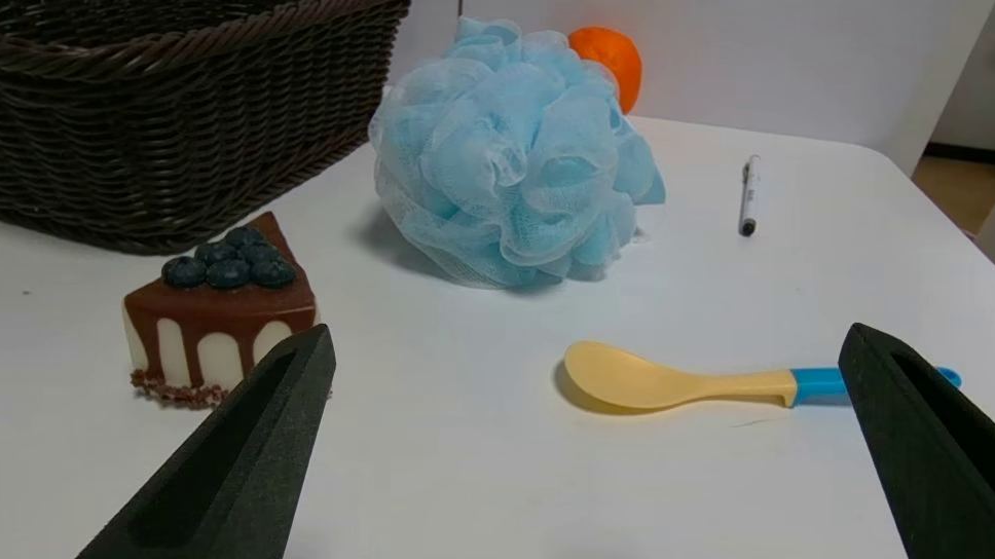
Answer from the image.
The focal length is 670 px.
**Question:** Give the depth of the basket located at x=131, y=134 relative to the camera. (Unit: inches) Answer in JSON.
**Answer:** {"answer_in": 11.3}

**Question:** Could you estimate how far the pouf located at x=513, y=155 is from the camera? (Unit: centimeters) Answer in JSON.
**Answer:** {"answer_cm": 29.1}

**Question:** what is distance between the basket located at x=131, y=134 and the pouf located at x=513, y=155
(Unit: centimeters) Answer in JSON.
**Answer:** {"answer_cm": 16.6}

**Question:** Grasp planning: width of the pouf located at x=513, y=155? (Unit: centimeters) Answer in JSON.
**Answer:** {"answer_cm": 13.5}

